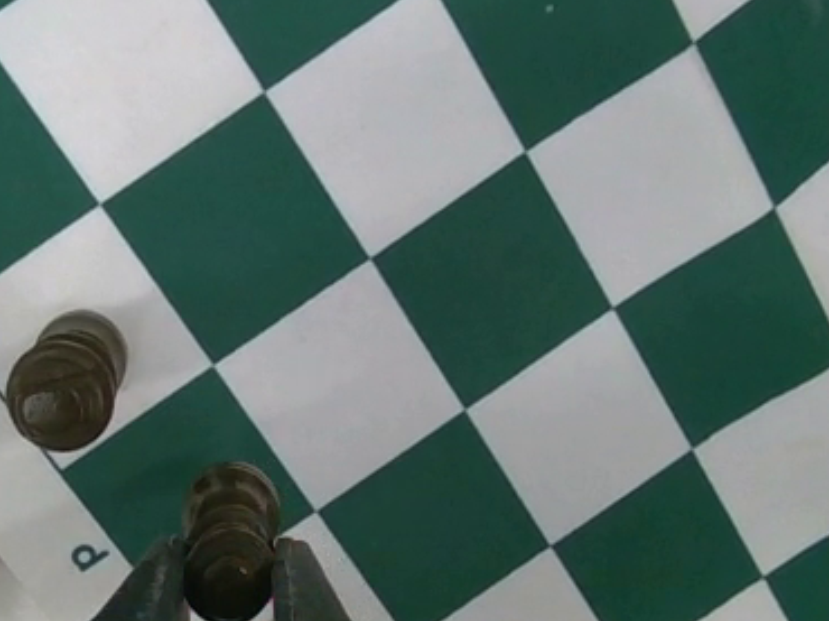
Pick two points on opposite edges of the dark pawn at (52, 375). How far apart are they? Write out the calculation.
Real span ≈ 1.4 cm
Edge pixels: (17, 365), (112, 393)
Apparent span = sqrt((112 - 17)^2 + (393 - 365)^2) = 99 px
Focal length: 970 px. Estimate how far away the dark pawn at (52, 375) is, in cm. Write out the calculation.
Distance = focal length * real span / apparent span = 970 * 1.4 / 99 = 13.7 cm
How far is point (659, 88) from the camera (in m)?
0.190
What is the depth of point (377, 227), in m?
0.189
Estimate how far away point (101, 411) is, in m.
0.142
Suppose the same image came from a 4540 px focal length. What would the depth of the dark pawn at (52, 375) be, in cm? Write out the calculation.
Distance = focal length * real span / apparent span = 4540 * 1.4 / 99 = 64.2 cm
